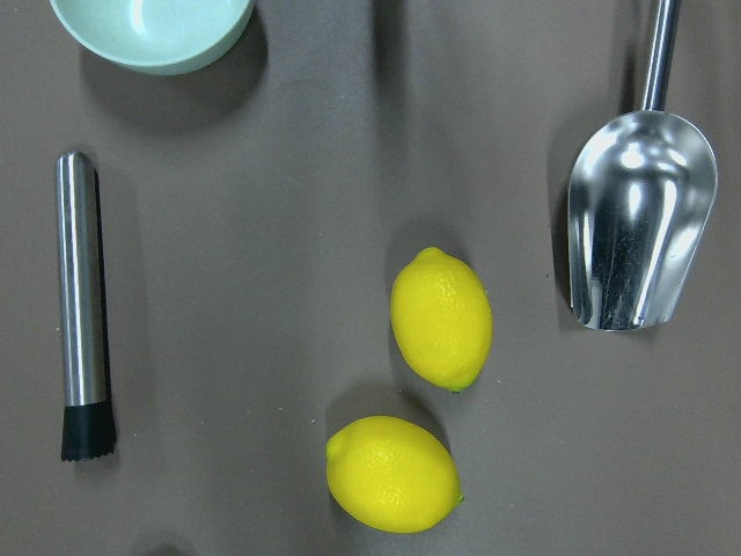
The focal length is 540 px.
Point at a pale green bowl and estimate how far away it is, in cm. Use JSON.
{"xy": [160, 37], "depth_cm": 38.3}
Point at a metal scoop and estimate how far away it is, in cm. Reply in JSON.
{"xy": [644, 176], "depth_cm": 36.1}
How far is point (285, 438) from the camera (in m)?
0.375
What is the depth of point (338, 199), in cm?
38.6
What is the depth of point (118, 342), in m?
0.376
